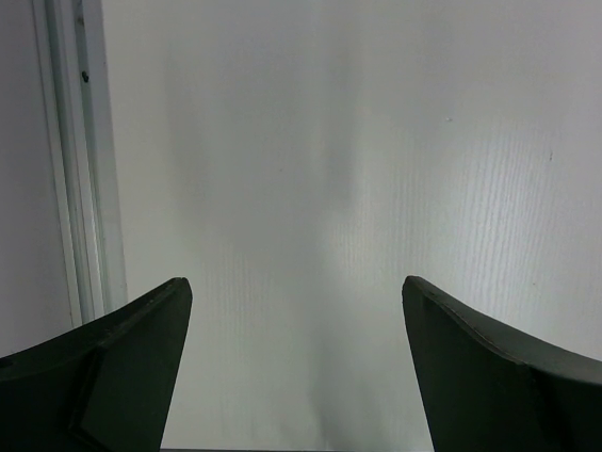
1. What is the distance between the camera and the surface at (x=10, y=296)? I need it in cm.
33 cm
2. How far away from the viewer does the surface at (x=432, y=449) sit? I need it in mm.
382 mm
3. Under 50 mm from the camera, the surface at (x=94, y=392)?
no
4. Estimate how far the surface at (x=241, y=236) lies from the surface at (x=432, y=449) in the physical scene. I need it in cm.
27 cm
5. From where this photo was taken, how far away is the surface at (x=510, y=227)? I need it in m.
0.34 m
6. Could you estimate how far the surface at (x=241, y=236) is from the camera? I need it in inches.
14 in
